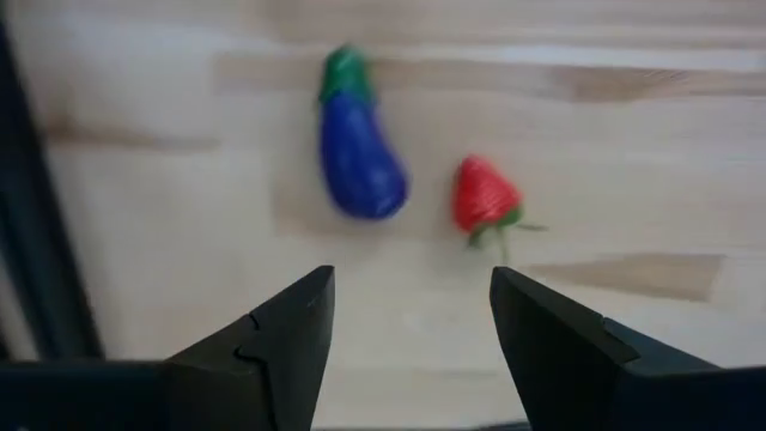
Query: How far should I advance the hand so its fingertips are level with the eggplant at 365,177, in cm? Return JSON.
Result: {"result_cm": 6.2}
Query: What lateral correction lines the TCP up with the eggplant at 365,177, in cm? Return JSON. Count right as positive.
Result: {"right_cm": -1.9}
